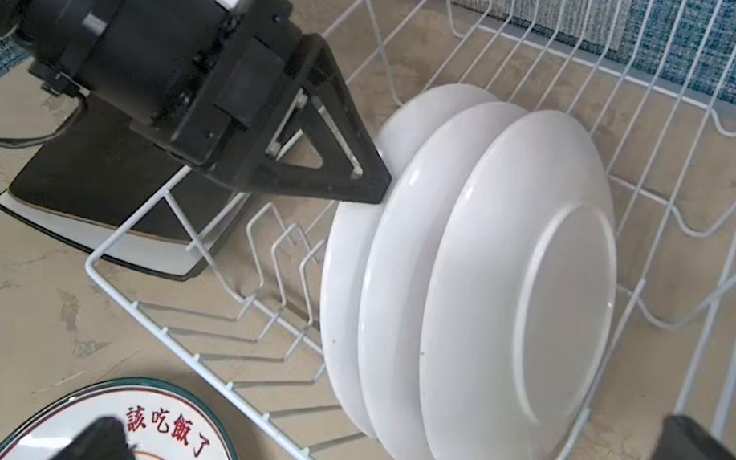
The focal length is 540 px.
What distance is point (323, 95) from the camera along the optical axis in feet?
0.764

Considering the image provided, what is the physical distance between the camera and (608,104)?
0.489 metres

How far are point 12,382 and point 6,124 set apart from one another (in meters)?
0.287

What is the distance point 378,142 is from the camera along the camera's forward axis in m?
0.273

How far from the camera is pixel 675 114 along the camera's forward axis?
473mm

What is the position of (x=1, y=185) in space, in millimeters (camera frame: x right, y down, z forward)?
(-356, -45, 545)

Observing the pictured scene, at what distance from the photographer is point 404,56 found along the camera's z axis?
560mm

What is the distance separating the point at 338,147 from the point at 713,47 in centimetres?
41.3

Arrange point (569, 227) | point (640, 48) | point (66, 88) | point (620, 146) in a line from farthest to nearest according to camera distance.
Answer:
point (640, 48) > point (620, 146) > point (569, 227) > point (66, 88)

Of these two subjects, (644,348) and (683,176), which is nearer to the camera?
(644,348)

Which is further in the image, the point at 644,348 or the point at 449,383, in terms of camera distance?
the point at 644,348

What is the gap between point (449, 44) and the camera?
1.837 feet

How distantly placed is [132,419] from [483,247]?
11.05 inches

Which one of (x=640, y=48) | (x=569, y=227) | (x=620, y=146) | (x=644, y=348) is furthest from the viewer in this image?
(x=640, y=48)

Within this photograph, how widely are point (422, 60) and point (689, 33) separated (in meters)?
0.254

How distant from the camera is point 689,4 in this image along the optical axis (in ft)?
1.479

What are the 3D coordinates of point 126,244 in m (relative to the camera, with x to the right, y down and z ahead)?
(-0.186, 0.007, 0.436)

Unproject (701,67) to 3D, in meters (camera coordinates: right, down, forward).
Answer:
(0.318, -0.146, 0.484)

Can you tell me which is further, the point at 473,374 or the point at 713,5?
the point at 713,5

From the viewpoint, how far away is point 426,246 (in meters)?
0.250

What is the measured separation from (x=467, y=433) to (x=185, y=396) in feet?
0.680

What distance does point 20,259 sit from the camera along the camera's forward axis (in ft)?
1.628

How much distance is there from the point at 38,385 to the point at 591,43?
0.568 meters
